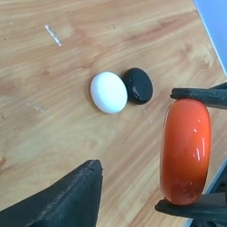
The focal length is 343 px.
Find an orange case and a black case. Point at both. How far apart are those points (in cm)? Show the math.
Orange case: pixel (186, 151), depth ≈ 13.7 cm
Black case: pixel (139, 85), depth ≈ 44.1 cm
Offset in the image plane ≈ 7.6 cm
Depth offset = 44.1 − 13.7 = 30.4 cm
Straight-line distance = √(offset in the image plane² + depth offset²) = √(7.6² + 30.4²) = 31.3 cm
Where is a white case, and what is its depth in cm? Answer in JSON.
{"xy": [108, 92], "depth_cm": 39.2}
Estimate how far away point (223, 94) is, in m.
0.161
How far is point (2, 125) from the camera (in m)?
0.302
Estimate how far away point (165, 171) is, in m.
0.144
